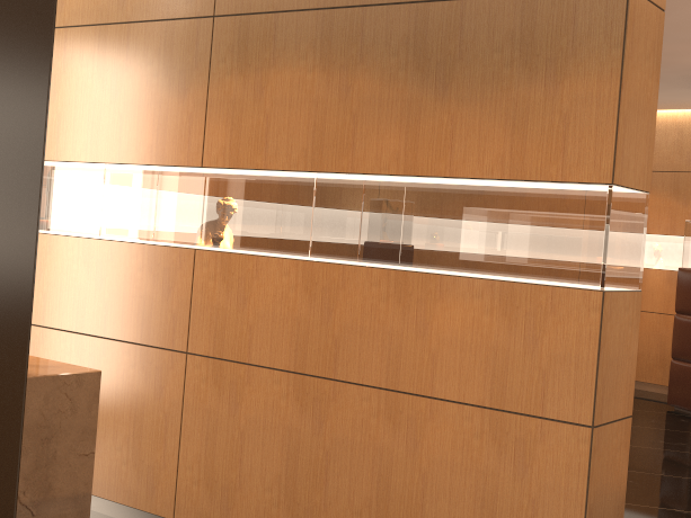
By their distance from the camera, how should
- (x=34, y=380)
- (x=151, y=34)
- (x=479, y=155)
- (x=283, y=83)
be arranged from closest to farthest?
(x=34, y=380), (x=479, y=155), (x=283, y=83), (x=151, y=34)

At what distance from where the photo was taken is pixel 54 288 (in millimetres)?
5625

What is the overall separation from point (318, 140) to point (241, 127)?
18.8 inches

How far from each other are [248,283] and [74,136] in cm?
150

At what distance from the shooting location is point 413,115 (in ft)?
13.9

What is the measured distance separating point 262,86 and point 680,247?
25.8 feet

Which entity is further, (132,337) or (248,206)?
(132,337)

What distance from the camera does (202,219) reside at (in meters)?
4.97

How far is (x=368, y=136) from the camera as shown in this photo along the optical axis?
4.38 metres

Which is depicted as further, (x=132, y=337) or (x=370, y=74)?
(x=132, y=337)

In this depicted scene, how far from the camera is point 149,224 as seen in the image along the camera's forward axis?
17.1 ft

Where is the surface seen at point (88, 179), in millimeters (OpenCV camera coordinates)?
(-1378, -429, 5489)

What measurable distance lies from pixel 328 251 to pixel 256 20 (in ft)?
3.92

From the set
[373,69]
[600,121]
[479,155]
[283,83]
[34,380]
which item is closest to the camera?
[34,380]

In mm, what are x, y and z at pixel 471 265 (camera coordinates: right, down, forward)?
(516, 25, 4057)

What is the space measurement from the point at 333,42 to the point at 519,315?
5.03ft

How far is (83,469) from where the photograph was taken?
2846mm

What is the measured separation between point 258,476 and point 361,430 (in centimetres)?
64

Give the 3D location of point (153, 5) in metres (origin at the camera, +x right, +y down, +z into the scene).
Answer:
(-0.98, -1.31, 5.22)

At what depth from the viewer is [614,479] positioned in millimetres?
3931

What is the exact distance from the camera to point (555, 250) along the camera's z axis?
3.83m

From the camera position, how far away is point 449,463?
409 cm

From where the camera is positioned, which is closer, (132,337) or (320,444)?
(320,444)
